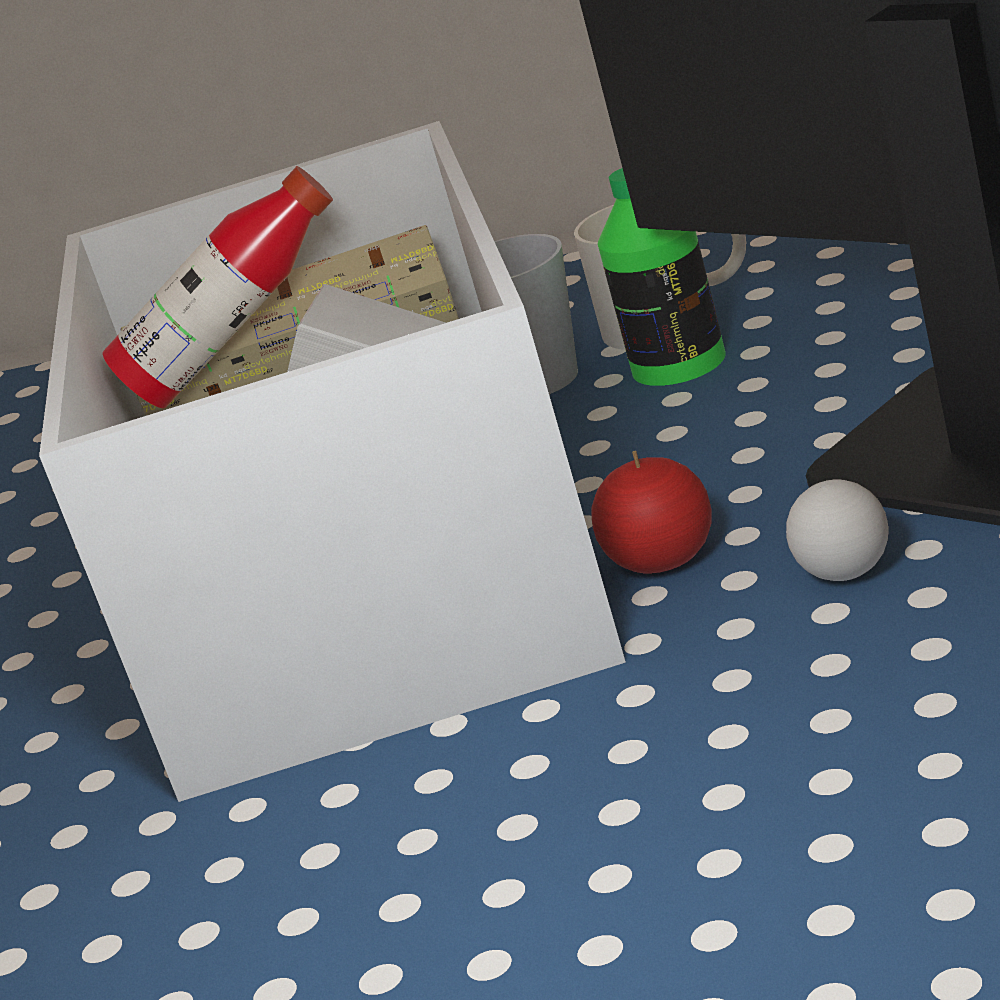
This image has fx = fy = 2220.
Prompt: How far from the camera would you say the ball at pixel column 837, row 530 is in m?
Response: 1.22 m

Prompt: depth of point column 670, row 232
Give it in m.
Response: 1.51 m

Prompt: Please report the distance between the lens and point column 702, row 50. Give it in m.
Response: 1.34 m

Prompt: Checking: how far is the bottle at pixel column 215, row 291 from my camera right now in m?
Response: 1.33 m

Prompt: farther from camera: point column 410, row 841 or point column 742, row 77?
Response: point column 742, row 77

